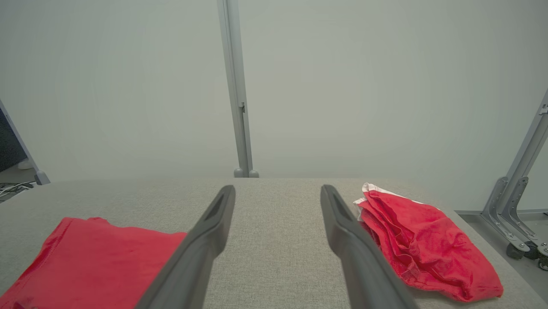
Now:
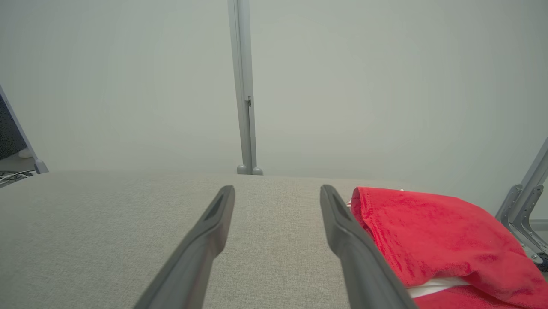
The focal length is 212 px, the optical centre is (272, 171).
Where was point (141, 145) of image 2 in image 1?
[140, 153]
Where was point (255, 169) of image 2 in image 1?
[251, 172]
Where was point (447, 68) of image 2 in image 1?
[429, 70]
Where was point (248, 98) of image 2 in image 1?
[242, 104]
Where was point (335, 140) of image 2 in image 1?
[326, 141]
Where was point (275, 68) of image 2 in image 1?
[266, 75]
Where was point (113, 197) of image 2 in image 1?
[118, 204]
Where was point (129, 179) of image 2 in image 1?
[131, 186]
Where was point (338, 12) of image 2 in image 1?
[323, 21]
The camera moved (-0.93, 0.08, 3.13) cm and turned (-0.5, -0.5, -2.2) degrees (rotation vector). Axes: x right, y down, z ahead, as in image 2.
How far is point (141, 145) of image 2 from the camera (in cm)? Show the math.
Match in image 1: (140, 153)
Lens distortion: small
Corrected for the turn = (140, 153) rotated by (0.5, 0.5, 2.2) degrees = (143, 146)
Parallax in x = 143 - 141 = 2 px, too small to triangulate
Depth ≈ 85.5 cm
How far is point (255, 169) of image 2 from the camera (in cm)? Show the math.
Match in image 1: (251, 172)
Lens distortion: small
Corrected for the turn = (251, 172) rotated by (0.5, 0.5, 2.2) degrees = (253, 169)
Parallax in x = 253 - 255 = -2 px, too small to triangulate
Depth ≈ 82.9 cm
